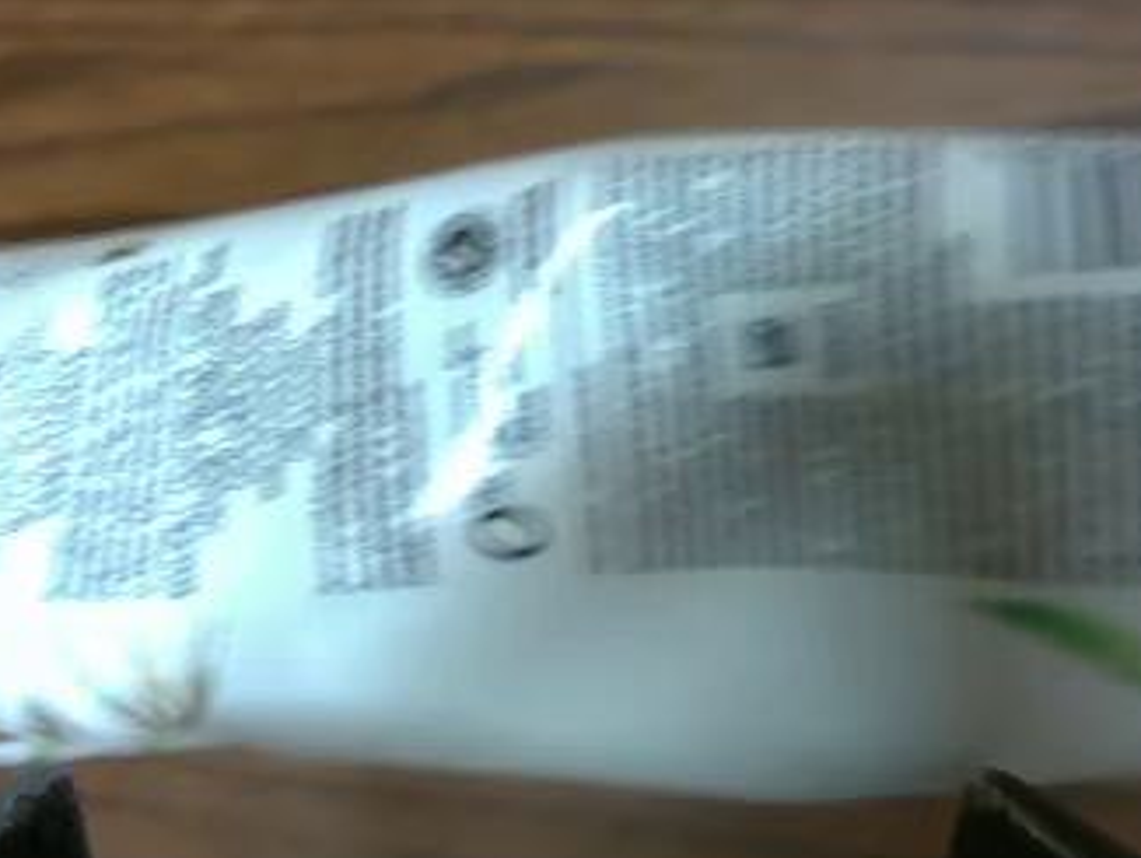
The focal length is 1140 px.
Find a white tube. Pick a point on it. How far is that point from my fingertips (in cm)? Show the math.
Where the fingertips would meet: pixel (508, 832), depth ~ 9.5 cm
White tube: pixel (813, 460), depth ~ 11.4 cm
Forward = object depth - fingertip depth = 11.4 - 9.5 = 1.9 cm
Right of the fingertips ~ 3.1 cm
Down from the fingertips ~ -3.0 cm
Total distance = sqrt(forward**2 + right**2 + down**2) = sqrt(1.9**2 + 3.1**2 + (-3.0)**2) = 4.7 cm
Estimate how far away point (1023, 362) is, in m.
0.110
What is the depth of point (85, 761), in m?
0.153
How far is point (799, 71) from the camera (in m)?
0.134
